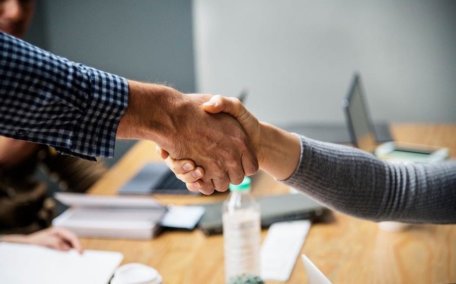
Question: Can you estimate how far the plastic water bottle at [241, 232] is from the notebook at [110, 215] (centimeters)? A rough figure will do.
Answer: 33 cm

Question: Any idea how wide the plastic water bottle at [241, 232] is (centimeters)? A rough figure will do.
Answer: 6 cm

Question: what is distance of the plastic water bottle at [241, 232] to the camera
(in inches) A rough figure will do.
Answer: 49 in

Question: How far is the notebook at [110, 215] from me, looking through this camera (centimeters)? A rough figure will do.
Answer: 146 cm

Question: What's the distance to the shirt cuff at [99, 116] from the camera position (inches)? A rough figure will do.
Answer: 45 in

